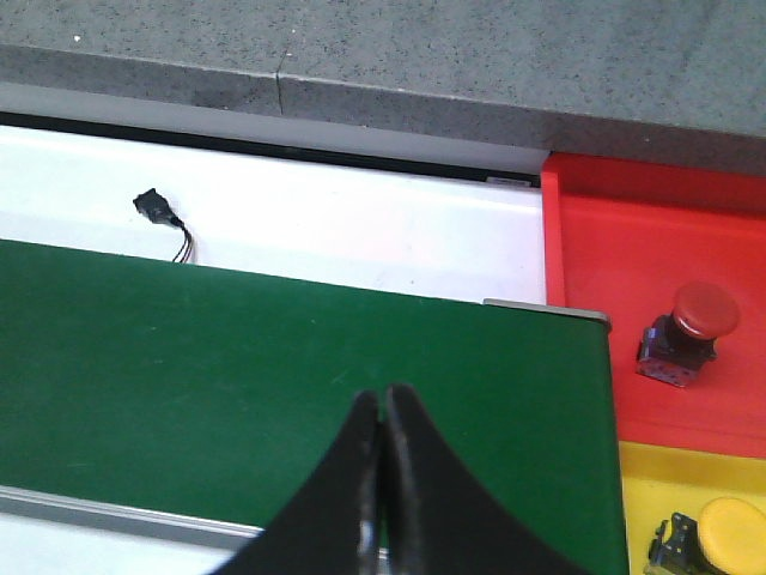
| the red button at x=706, y=312 left-right relation to gripper | right |
| the red tray at x=634, y=230 ahead of fingertips along the tool axis | 37 cm |
| TCP to the red button at x=706, y=312 along tool axis | 22 cm |
| left or right from the jaws to the small black connector at x=150, y=204 | left |
| finger-to-yellow tray at x=666, y=479 gap | 32 cm |
| sideways offset of the red tray at x=634, y=230 from fingertips | right: 21 cm |
